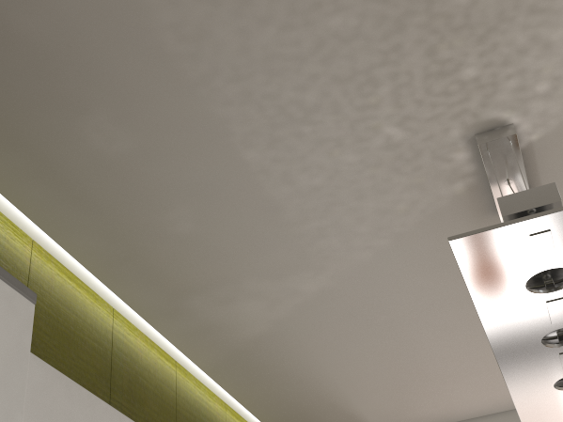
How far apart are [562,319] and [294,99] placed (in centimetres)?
86

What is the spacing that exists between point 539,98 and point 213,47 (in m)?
0.92

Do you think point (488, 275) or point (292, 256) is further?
point (292, 256)

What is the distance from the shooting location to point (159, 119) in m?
2.21

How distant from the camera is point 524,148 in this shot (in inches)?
97.1

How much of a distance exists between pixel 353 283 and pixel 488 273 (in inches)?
54.7

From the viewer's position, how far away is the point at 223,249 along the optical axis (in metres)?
2.77

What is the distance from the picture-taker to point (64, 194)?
96.2 inches

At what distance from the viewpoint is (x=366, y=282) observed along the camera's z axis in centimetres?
304

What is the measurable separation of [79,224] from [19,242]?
0.21 m

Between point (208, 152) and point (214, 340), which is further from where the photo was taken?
point (214, 340)

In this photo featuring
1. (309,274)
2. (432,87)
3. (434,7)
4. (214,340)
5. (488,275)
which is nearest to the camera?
(488,275)

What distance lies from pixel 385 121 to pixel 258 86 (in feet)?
1.29

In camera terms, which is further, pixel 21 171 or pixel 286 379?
pixel 286 379

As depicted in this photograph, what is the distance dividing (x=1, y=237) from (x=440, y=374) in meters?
2.11

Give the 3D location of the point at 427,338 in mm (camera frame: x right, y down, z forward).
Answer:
(599, 523, 3474)

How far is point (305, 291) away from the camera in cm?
306

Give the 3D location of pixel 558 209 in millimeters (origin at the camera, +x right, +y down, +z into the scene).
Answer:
(499, -4, 1502)

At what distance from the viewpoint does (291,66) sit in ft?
6.87

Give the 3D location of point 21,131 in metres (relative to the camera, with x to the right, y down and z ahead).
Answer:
(-0.69, -0.21, 2.20)

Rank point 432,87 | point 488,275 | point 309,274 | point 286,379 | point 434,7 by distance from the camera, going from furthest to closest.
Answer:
point 286,379 → point 309,274 → point 432,87 → point 434,7 → point 488,275

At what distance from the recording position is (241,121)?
88.7 inches

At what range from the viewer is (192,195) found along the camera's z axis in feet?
8.23
